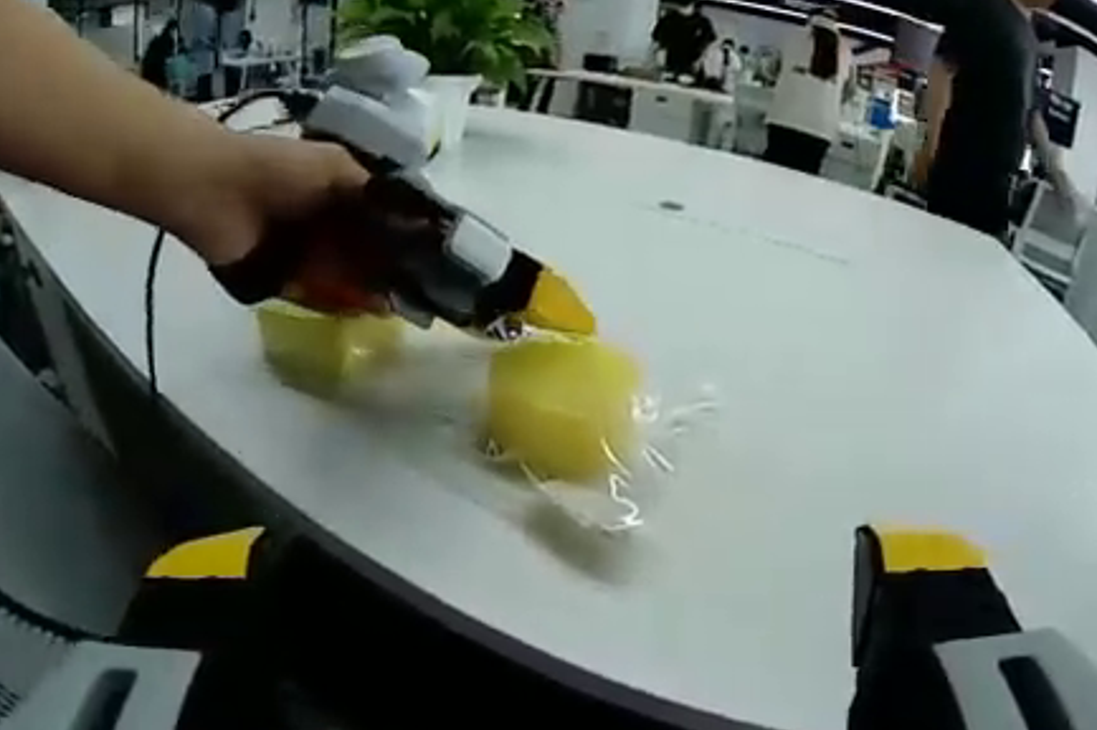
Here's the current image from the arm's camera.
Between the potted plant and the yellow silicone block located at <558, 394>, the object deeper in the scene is the potted plant.
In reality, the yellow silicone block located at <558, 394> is 70 millimeters wide.
